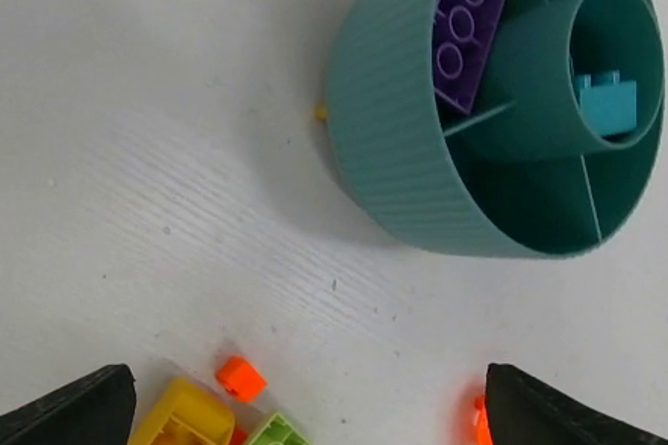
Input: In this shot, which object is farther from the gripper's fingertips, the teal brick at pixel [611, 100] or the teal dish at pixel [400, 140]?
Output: teal brick
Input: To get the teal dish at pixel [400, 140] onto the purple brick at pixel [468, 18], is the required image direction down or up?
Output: up
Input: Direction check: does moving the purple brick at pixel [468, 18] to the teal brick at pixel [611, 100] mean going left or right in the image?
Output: right
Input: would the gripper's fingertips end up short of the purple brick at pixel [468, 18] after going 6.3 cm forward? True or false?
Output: True
